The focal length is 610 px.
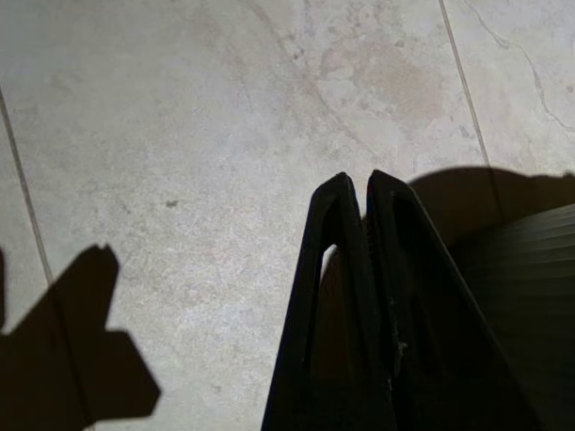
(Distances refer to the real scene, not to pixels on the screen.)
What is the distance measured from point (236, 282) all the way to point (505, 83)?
0.250m

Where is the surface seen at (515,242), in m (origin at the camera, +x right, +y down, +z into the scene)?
(0.136, 0.016, 0.360)

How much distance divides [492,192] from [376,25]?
14.3cm

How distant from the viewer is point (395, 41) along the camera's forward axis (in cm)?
42.5

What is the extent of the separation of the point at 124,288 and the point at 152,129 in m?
0.094

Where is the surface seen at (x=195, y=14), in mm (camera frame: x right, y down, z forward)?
(-57, -124, 382)

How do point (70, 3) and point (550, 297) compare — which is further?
point (70, 3)

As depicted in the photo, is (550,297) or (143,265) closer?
(550,297)

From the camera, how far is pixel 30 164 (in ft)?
1.120

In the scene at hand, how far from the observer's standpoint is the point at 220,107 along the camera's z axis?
1.248 ft

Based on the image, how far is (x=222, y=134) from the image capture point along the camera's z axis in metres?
0.379

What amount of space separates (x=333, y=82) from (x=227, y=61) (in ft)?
0.236

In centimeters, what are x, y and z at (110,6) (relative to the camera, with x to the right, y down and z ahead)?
(-10.4, -12.4, 36.6)

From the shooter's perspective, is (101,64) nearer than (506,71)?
Yes

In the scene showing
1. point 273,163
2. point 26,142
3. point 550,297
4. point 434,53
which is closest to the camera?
point 550,297

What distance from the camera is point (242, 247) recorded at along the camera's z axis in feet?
1.227

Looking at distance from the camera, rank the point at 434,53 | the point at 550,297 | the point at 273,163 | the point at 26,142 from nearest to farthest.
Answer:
the point at 550,297, the point at 26,142, the point at 273,163, the point at 434,53

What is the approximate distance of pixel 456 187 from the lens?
16.78 inches

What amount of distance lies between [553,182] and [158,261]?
0.967 feet

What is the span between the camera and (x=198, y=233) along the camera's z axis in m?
0.366

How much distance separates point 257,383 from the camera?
0.367m

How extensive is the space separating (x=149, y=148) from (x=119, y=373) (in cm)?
12.9

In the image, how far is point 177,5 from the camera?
0.379m
